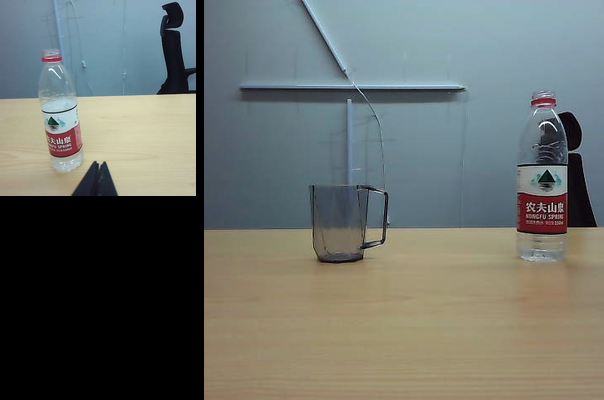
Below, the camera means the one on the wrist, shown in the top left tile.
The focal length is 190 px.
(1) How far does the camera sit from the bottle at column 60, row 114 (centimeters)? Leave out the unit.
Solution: 30.9
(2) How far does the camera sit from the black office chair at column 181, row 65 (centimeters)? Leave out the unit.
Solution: 120.5
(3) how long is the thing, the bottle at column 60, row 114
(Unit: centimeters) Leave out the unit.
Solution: 22.4
